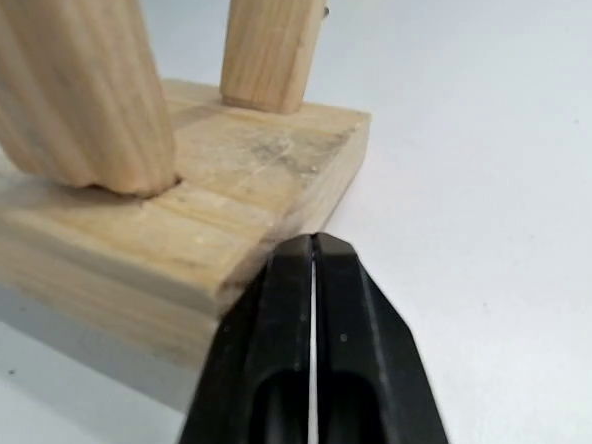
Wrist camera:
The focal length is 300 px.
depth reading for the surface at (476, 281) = 0.117 m
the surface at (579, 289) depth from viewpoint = 0.109 m
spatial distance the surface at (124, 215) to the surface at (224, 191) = 0.029 m
